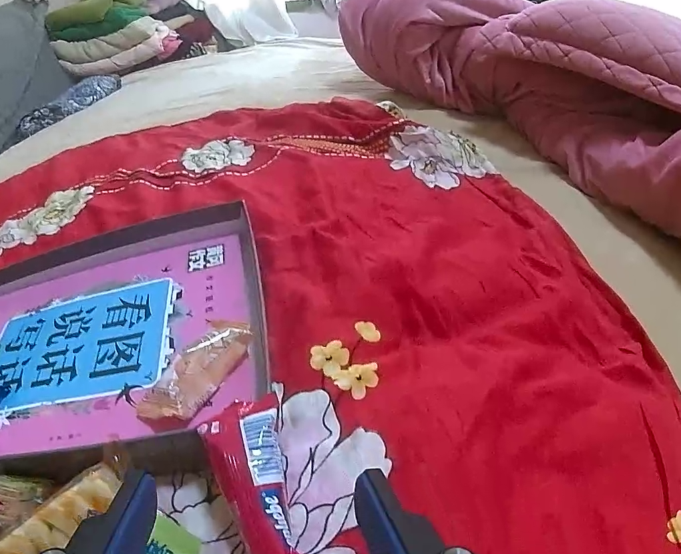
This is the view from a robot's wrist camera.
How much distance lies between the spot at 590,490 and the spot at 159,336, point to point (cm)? 27.6
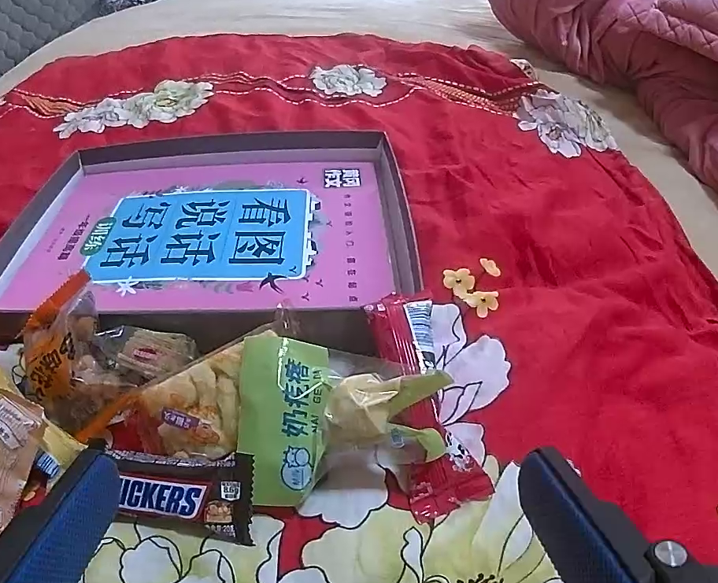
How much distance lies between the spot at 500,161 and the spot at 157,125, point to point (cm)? 36.7
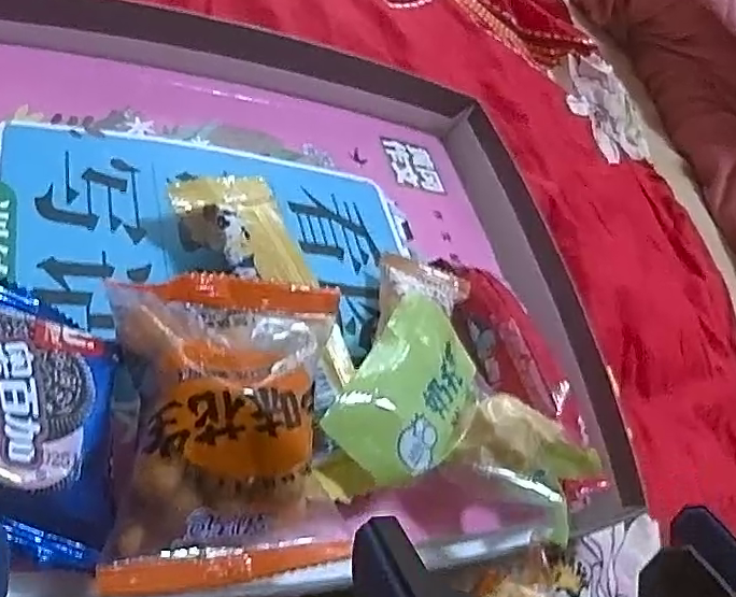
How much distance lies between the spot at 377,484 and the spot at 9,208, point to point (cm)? 14.7
